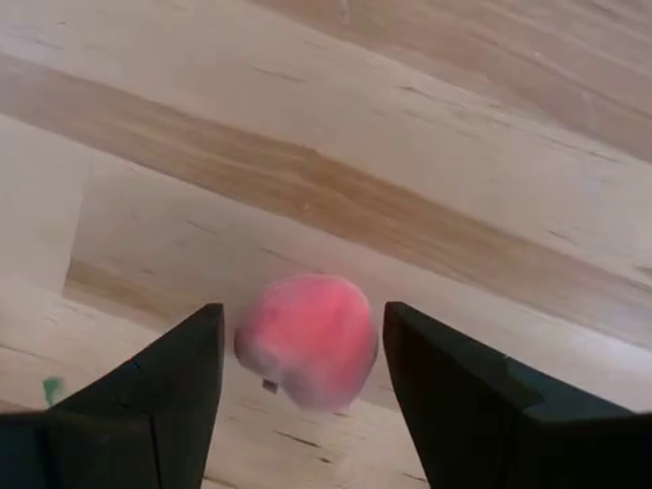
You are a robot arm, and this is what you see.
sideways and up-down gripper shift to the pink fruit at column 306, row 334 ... left by 1 mm, down by 3 mm
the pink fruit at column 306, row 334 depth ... 109 mm
